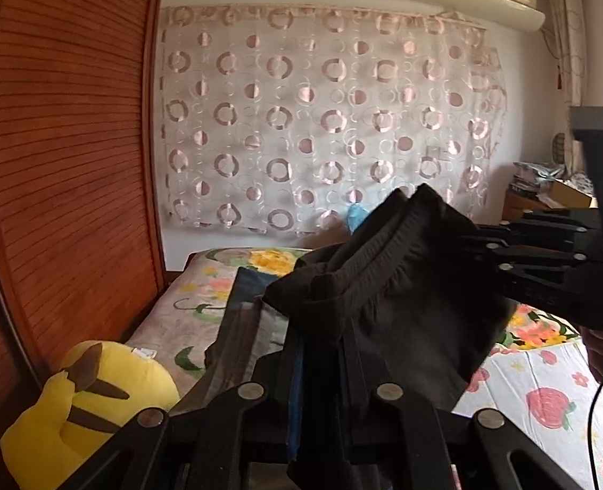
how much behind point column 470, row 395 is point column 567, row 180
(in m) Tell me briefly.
Approximately 1.2 m.
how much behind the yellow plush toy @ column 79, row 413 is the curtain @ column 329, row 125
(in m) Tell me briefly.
Approximately 1.5 m.
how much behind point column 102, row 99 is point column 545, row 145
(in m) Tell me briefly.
Approximately 1.1 m.
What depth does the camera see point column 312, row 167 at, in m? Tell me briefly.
The camera is 1.9 m from point column 312, row 167.
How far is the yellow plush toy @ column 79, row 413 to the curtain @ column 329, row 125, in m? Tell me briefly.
Estimated: 1.8 m.
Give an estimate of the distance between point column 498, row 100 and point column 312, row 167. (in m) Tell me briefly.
~1.3 m
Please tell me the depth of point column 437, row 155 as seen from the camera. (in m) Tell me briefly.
Roughly 1.8 m.
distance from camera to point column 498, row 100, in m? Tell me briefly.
Roughly 1.7 m from the viewpoint.
